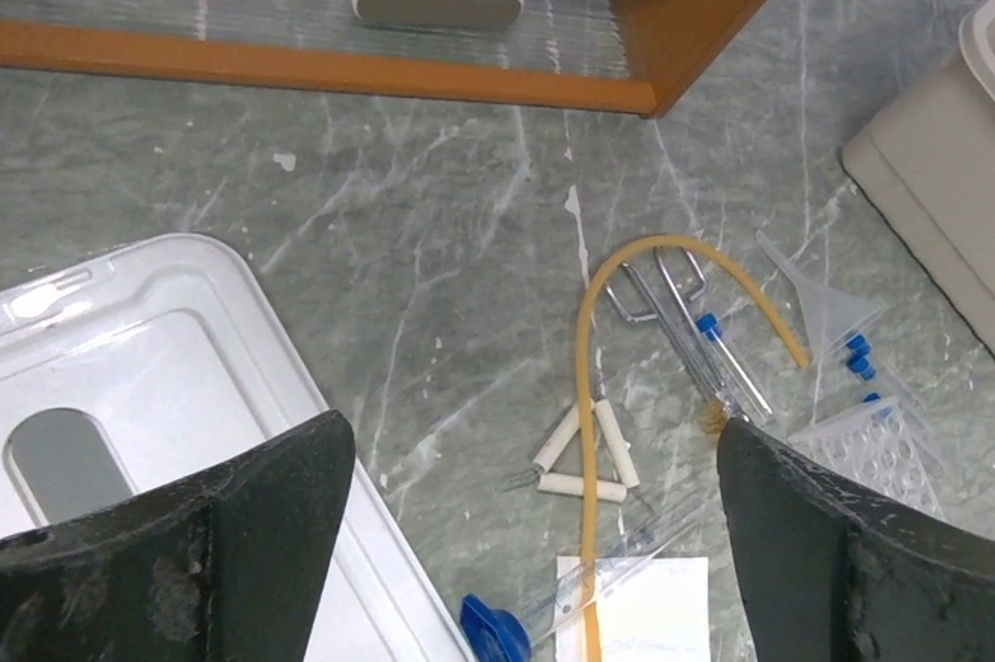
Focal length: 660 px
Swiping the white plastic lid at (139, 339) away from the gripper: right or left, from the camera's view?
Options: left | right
left
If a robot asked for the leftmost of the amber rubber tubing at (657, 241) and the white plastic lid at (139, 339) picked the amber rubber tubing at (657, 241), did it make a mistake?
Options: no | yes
yes
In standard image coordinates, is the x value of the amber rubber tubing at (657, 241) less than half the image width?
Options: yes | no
no
